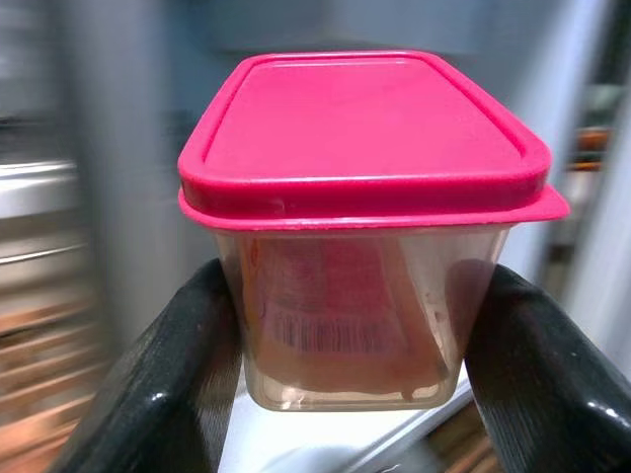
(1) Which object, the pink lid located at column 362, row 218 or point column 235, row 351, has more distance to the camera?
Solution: Point column 235, row 351 is the more distant one.
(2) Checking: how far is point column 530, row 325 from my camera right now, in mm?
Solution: About 67 mm.
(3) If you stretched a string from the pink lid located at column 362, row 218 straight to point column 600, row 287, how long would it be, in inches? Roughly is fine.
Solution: It comes to 14 in.
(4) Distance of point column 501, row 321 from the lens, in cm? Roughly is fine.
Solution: 7 cm.
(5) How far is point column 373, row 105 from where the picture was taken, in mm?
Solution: Roughly 95 mm from the viewpoint.
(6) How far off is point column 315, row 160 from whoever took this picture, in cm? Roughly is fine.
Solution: Looks like 7 cm.
